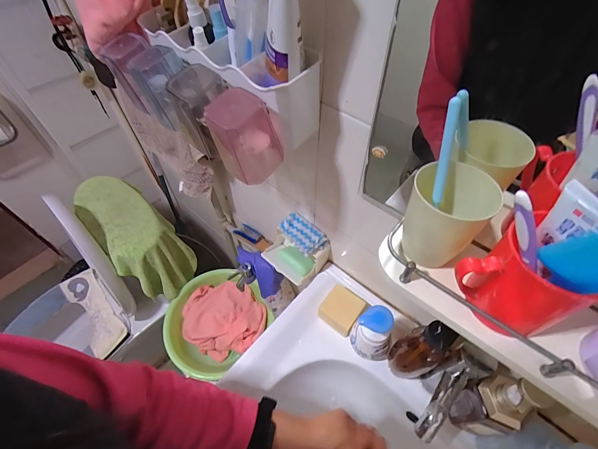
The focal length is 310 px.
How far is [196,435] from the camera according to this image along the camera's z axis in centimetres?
36.4

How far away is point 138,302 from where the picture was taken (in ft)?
3.533

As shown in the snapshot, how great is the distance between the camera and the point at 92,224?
91.4 cm

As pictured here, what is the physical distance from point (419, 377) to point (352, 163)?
1.391ft

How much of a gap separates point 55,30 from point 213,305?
0.932 metres

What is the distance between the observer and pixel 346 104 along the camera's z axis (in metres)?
0.399

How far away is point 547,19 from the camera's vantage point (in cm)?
53.5

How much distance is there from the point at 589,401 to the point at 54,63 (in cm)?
139.2

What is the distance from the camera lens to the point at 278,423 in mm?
383

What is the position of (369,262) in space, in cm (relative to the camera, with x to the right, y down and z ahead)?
(17.3, 9.3, 75.4)

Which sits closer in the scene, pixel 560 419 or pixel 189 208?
pixel 560 419

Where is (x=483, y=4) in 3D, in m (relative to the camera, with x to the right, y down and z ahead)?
(0.335, -0.399, 0.556)

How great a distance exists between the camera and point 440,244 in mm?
312

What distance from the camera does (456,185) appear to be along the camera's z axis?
0.333m

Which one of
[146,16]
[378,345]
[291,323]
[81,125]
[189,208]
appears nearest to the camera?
[146,16]

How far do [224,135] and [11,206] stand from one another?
4.940 ft

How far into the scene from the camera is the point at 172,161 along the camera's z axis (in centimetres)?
85.0

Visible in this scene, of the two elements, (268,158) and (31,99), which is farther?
(31,99)

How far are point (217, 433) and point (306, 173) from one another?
39.7cm

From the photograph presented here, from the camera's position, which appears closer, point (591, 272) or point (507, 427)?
point (591, 272)

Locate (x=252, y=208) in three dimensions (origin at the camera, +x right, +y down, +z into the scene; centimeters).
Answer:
(-13.8, -4.7, 91.0)

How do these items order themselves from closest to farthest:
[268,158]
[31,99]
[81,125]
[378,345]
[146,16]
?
[268,158], [146,16], [378,345], [31,99], [81,125]

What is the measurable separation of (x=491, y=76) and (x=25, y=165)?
1.659 meters
